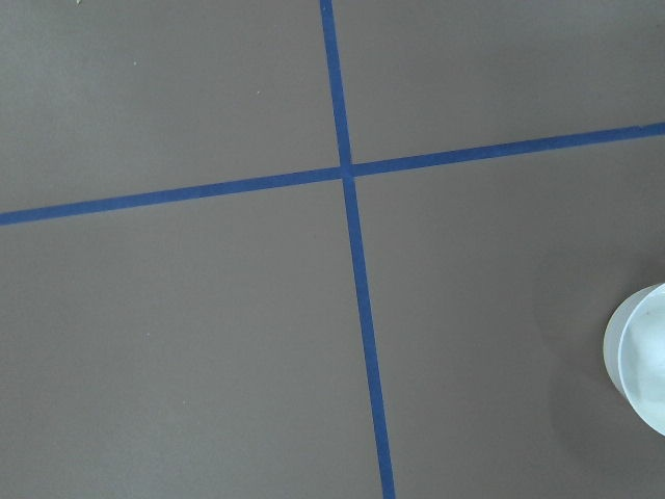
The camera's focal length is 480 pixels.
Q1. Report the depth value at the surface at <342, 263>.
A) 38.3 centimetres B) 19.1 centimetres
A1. A

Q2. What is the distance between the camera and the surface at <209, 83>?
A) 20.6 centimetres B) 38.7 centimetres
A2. B

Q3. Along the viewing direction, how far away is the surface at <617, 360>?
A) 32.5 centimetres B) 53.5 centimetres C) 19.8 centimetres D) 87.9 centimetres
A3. A

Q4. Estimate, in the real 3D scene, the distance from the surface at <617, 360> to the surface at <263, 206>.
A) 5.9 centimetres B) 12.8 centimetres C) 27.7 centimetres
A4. C

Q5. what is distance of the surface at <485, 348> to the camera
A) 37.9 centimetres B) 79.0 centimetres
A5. A

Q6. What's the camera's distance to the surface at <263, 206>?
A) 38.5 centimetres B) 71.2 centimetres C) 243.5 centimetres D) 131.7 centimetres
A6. A

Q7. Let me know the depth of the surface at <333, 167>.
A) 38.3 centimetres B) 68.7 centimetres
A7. A

